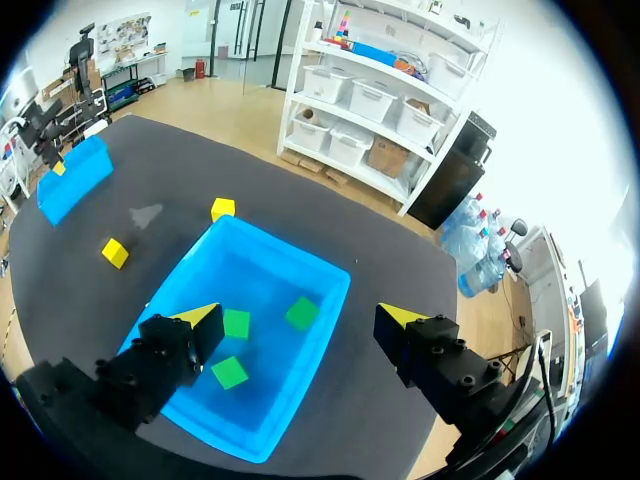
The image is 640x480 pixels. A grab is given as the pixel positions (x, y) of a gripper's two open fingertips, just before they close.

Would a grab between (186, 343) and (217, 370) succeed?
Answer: No

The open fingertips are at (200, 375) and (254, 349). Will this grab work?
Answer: Yes

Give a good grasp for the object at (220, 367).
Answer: [[213, 381], [251, 362]]

